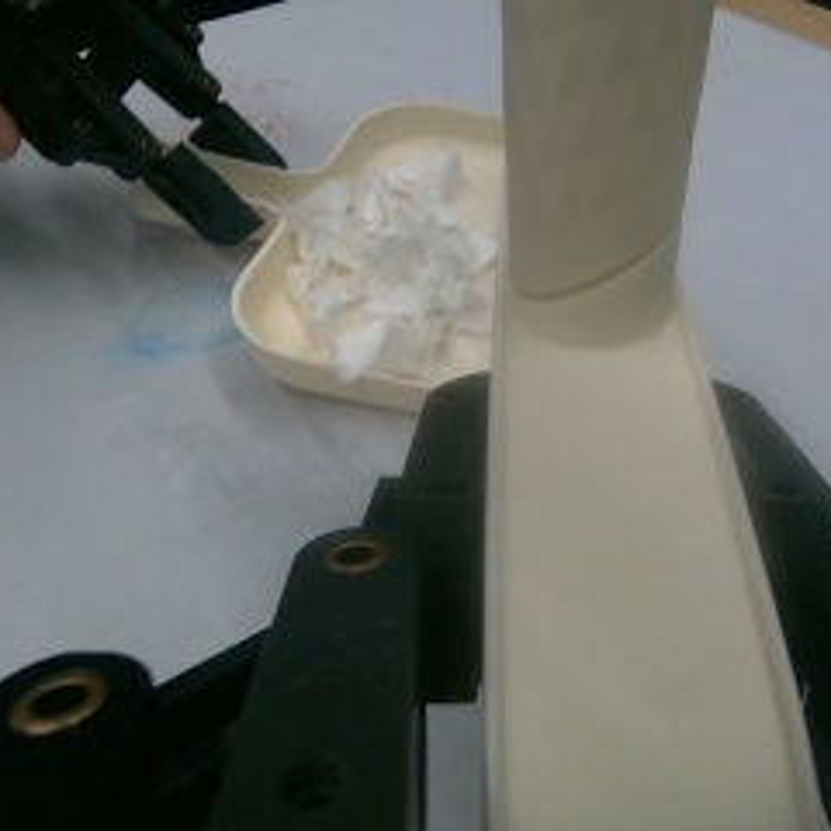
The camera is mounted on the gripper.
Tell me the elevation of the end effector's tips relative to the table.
0.098 m
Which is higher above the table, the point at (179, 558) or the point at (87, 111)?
the point at (87, 111)
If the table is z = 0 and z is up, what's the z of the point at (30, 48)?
0.091 m
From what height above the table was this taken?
0.185 m
